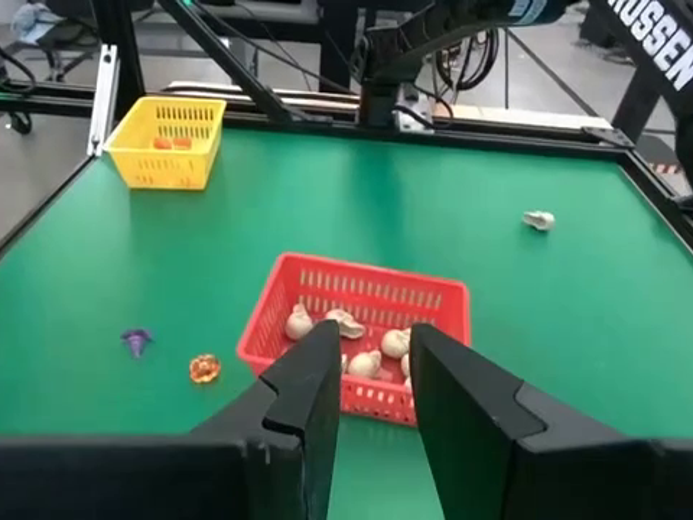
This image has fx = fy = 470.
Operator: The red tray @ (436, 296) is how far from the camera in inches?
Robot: 14.9
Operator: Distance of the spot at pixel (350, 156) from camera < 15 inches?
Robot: No.
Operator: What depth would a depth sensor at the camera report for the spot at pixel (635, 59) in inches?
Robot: 11.7
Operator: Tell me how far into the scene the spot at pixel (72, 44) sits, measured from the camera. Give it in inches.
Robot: 87.7
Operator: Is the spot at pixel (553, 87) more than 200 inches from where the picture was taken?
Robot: No.
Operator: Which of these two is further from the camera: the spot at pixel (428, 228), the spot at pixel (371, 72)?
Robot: spot at pixel (371, 72)
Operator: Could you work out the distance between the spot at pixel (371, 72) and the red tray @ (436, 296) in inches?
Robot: 15.8
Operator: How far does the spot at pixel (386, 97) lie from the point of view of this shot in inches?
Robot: 26.5
